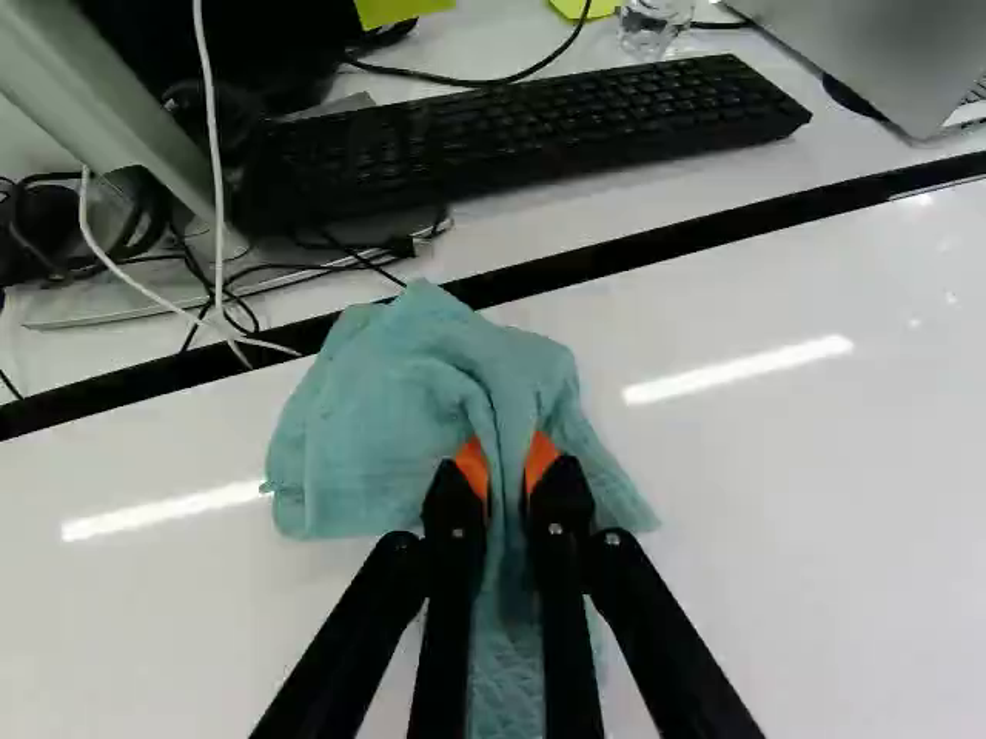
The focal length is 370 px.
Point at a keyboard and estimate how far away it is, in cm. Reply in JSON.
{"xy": [524, 131], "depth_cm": 27.8}
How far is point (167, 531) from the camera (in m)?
0.21
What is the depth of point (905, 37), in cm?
25.8
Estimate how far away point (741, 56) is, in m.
0.35
